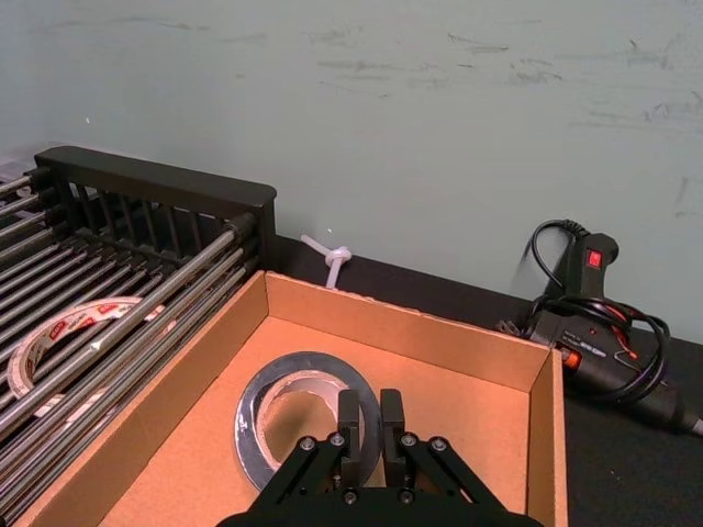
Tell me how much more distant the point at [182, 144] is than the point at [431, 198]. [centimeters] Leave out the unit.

7.6

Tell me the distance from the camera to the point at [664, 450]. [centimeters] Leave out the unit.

24.4

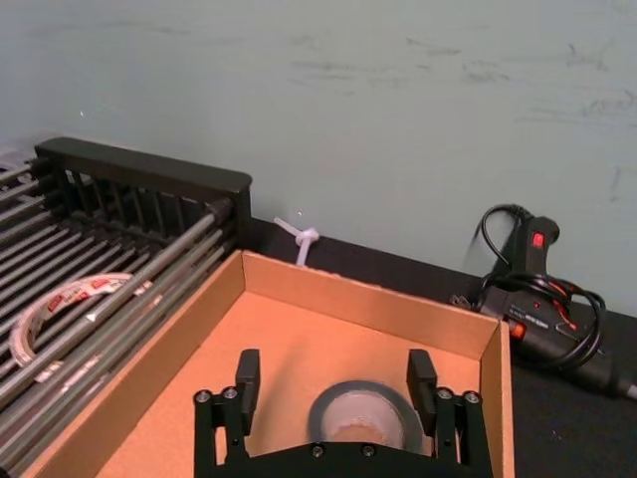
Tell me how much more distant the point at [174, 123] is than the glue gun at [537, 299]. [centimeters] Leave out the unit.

14.6

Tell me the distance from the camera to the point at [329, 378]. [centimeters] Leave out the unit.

26.0

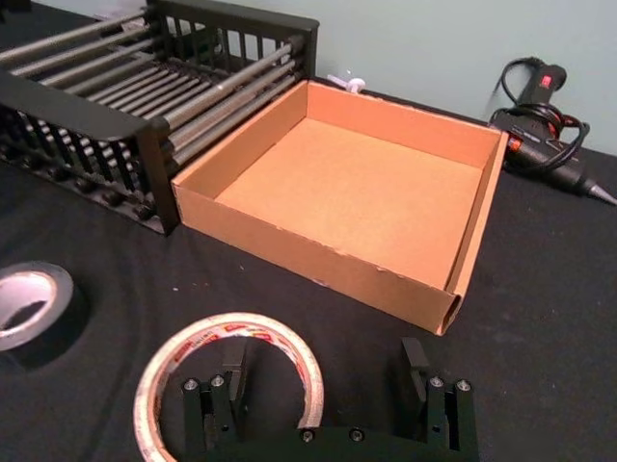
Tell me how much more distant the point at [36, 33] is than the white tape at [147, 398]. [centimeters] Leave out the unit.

39.4

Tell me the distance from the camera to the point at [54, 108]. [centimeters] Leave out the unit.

23.2

